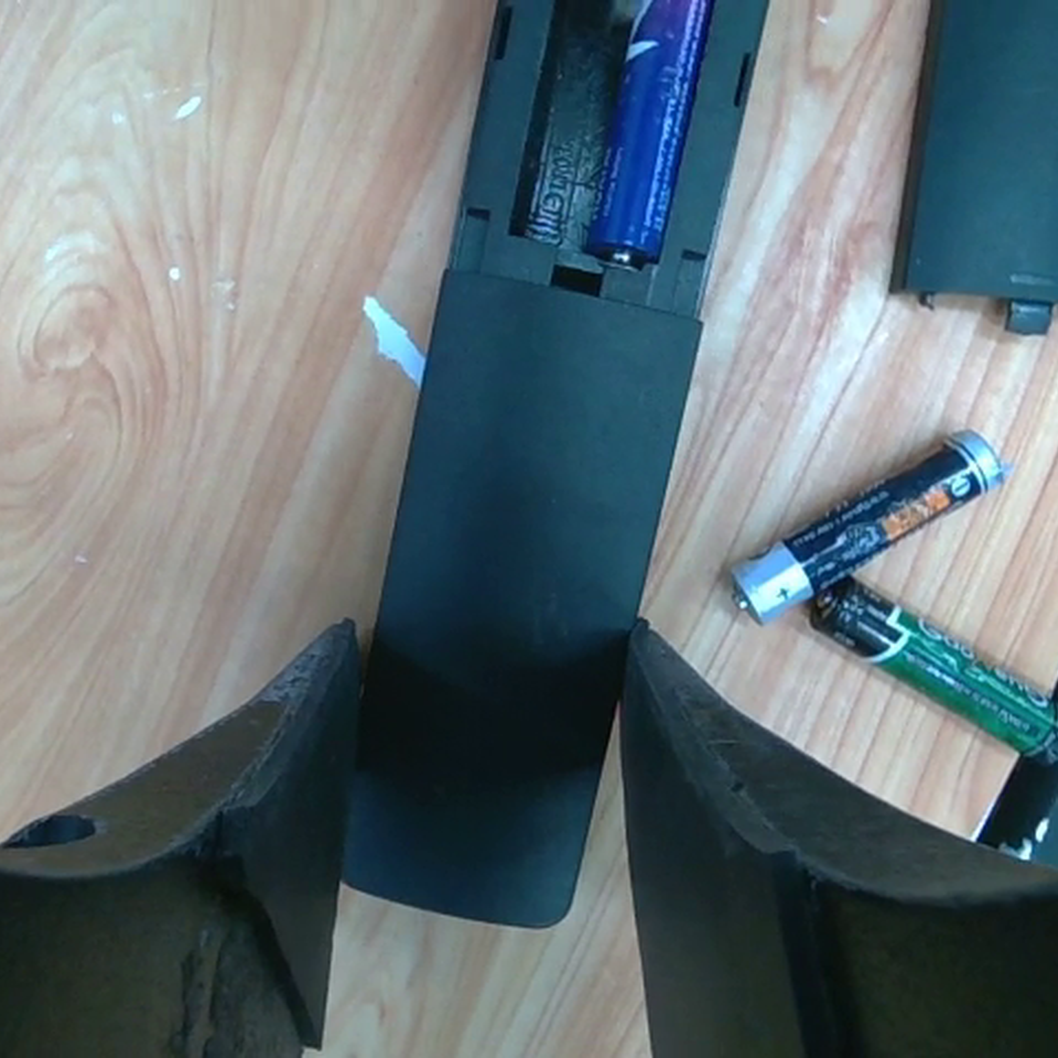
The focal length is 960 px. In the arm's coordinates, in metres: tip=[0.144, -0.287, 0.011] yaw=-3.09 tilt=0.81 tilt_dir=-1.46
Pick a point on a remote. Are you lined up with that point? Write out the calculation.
Remote: pixel (534, 441)
Going straight down, the gripper lands at: (493, 649)
Error right in the picture ~ 0.007 m
Error up in the picture ~ 0.032 m
Picture right, in the arm's axes = (cos(yaw), sin(yaw)) = (cos(-3.09), sin(-3.09)) = (-0.999, -0.052)
Picture up, in the arm's axes = (-sin(yaw), cos(yaw)) = (0.052, -0.999)
Move = error right * picture right + error up * picture up = 0.007 * (-0.999, -0.052) + 0.032 * (0.052, -0.999) = (-0.005, -0.032) m
Target = tip + move = (0.144, -0.287) + (-0.005, -0.032) = (0.139, -0.319) m
Distance to move = sqrt((-0.005)**2 + (-0.032)**2) = 0.032 m
Lined up (within 0.02 m)? 0.032 >= 0.02, so no
